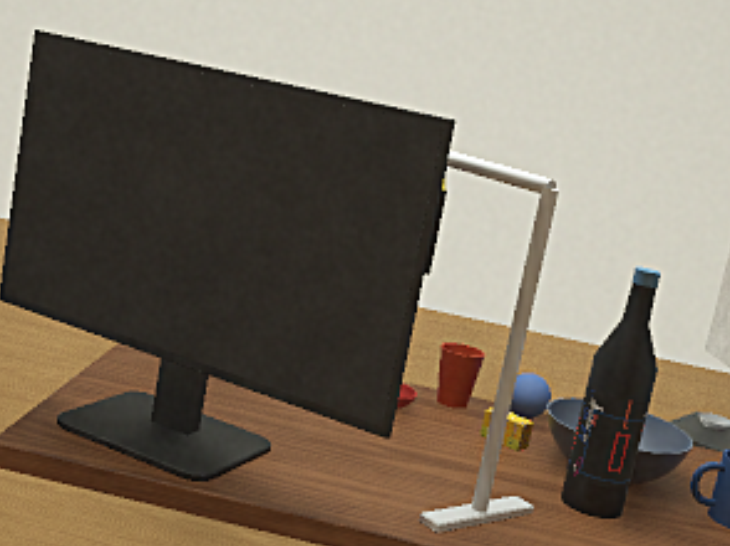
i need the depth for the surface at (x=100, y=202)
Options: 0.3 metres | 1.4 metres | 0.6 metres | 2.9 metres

1.4 metres

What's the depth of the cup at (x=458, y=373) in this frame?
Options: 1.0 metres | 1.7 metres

1.7 metres

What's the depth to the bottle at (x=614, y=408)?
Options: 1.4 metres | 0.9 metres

1.4 metres

